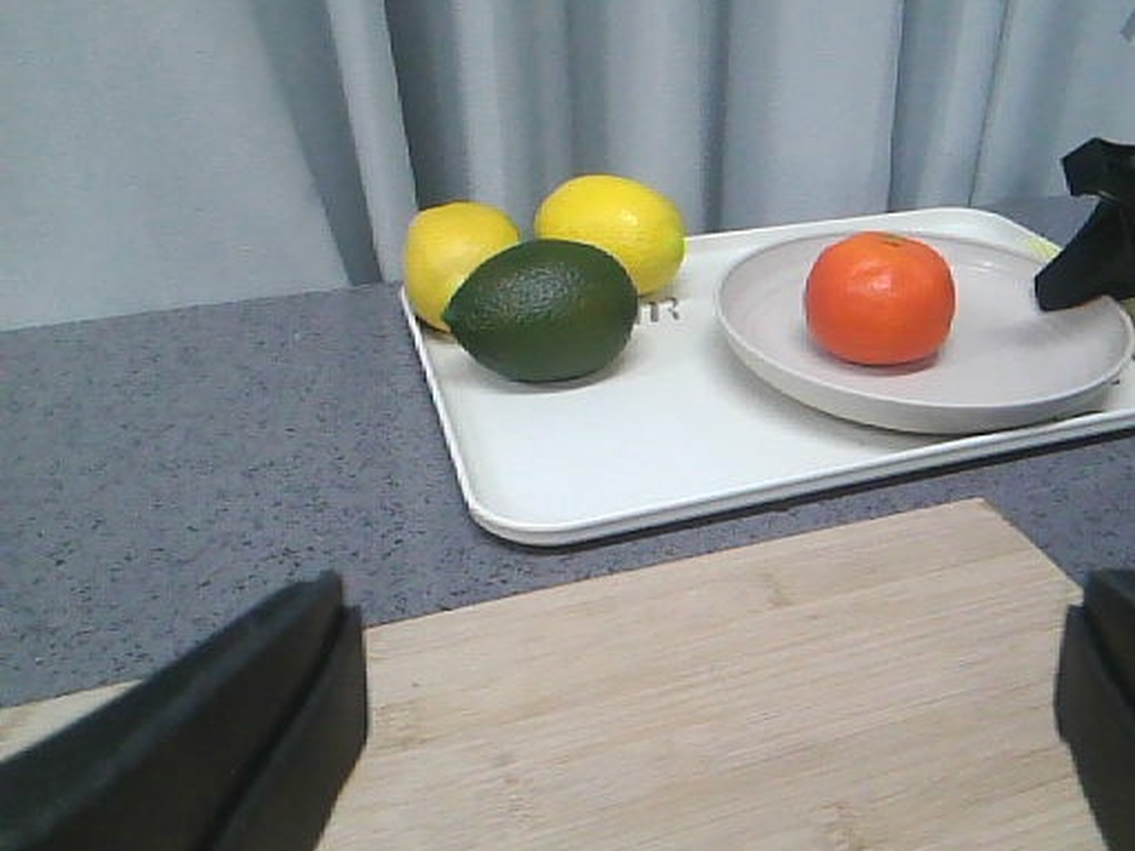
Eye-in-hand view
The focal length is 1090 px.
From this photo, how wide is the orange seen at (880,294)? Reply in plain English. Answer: The orange seen at (880,294) is roughly 6.9 cm across.
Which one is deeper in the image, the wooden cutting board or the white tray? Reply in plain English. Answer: From the camera's viewpoint, the farther of the white tray and the wooden cutting board is the white tray.
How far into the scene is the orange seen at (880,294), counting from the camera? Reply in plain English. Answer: The orange seen at (880,294) appears at a camera distance of 48.4 cm.
